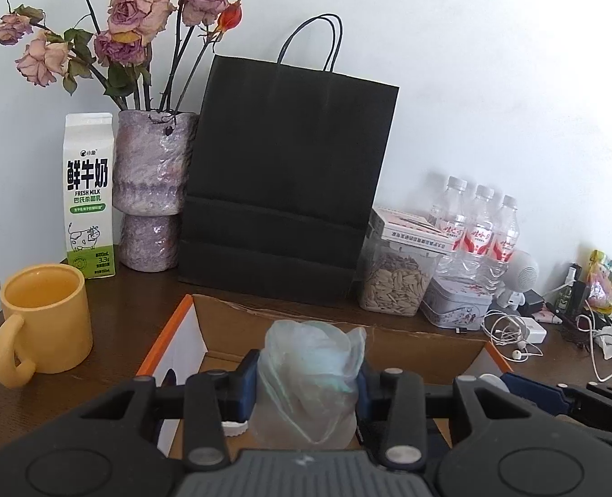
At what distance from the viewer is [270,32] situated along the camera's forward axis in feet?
1.526

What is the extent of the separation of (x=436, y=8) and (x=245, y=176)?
17.91 inches

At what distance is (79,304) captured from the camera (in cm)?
26.0

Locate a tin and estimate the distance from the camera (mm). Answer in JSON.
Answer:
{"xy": [457, 302], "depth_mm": 482}

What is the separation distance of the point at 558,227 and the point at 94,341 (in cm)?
85.4

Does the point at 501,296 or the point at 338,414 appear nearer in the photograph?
the point at 338,414

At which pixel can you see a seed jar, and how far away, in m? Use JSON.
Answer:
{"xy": [396, 280], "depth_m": 0.483}

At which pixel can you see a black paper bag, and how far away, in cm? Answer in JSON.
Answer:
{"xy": [285, 176], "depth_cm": 44.0}

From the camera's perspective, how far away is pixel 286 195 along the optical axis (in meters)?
0.448

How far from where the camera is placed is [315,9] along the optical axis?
1.493ft

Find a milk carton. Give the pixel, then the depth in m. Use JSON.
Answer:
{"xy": [88, 199], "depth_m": 0.380}

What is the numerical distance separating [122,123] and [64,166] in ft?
0.331

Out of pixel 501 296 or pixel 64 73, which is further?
pixel 501 296

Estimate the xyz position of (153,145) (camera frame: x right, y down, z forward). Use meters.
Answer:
(-0.202, -0.140, 0.403)

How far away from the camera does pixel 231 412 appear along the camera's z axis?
0.305ft

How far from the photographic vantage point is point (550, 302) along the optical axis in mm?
633

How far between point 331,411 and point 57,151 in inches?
26.52

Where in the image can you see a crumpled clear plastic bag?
[309, 374]

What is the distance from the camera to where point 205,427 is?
67mm

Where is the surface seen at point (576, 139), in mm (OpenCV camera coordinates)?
(583, -252, 530)

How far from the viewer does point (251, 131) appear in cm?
42.3

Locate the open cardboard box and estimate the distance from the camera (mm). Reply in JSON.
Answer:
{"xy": [413, 351], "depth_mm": 332}
